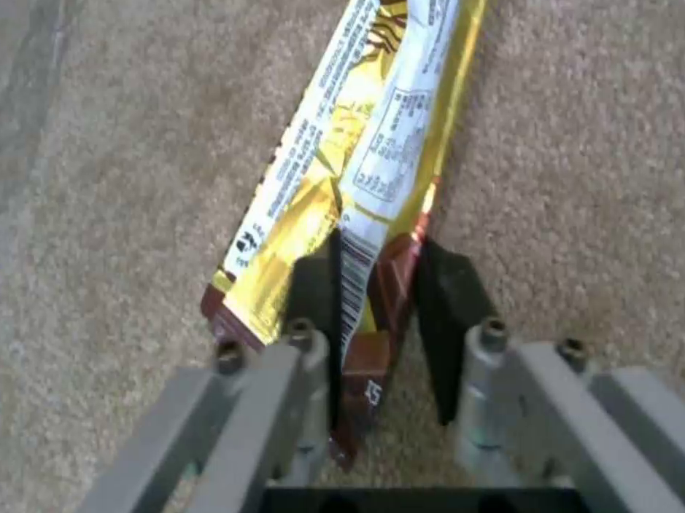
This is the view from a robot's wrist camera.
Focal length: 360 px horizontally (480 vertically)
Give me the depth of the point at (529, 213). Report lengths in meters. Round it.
0.12
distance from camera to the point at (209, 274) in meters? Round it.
0.15
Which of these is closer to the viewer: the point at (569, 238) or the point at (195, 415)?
point at (195, 415)
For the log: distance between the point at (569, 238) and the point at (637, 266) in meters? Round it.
0.02
